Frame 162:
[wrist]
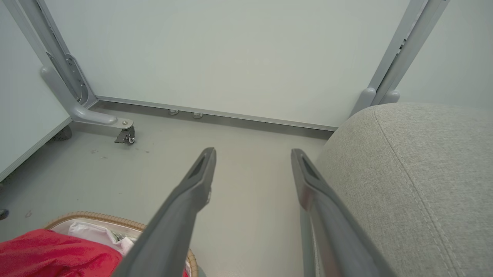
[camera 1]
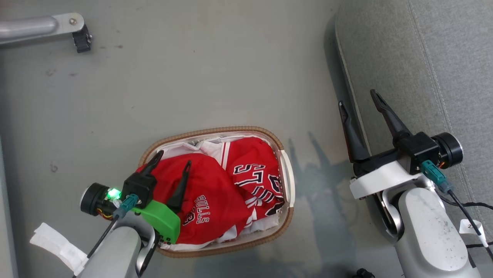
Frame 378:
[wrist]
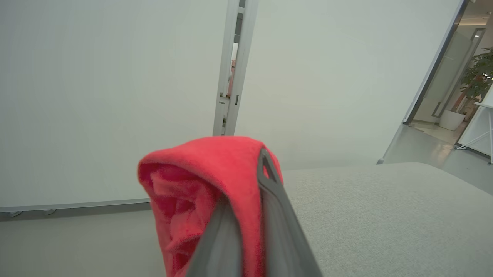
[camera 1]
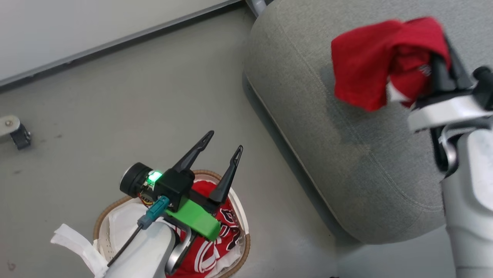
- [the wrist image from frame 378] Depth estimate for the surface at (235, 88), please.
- I'd say 639 mm.
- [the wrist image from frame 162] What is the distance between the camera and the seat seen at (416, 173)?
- The depth is 199 mm.
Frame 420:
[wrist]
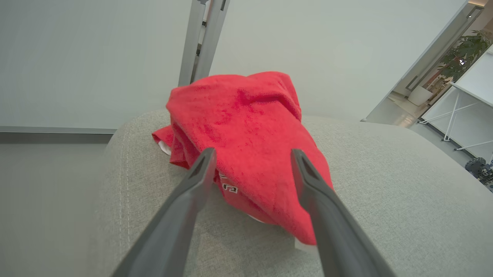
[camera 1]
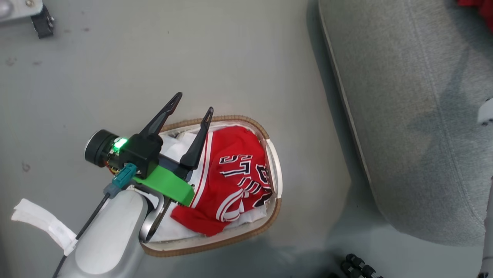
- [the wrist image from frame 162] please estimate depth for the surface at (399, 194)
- Roughly 197 mm.
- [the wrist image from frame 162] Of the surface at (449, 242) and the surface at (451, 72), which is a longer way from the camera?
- The surface at (451, 72) is the farther one.
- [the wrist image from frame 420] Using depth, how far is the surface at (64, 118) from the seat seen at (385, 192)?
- Around 736 mm.
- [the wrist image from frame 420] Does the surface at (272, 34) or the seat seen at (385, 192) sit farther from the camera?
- The more distant is the surface at (272, 34).
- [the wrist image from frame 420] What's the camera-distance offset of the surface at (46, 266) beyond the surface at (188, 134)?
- The surface at (46, 266) is farther by 177 mm.
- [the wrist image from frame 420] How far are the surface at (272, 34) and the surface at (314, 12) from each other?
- I get 136 mm.
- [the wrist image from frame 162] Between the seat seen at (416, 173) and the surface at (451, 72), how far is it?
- Best guess: 492 mm.
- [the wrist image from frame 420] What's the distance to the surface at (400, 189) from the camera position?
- 313 mm from the camera.
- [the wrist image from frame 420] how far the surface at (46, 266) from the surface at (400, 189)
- I get 668 mm.
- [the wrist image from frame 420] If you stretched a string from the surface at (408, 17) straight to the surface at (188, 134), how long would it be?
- It's about 944 mm.
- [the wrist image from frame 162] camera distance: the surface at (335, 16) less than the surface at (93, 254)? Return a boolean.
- false
